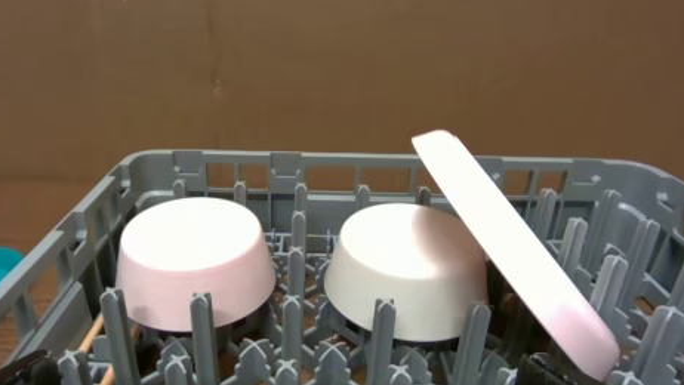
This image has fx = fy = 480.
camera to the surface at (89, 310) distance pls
35.0 centimetres

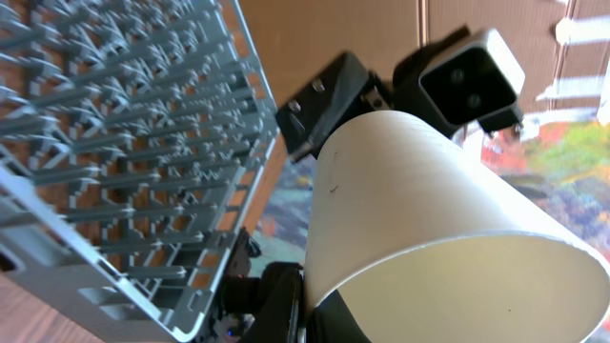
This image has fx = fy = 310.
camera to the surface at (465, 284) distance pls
11.7 centimetres

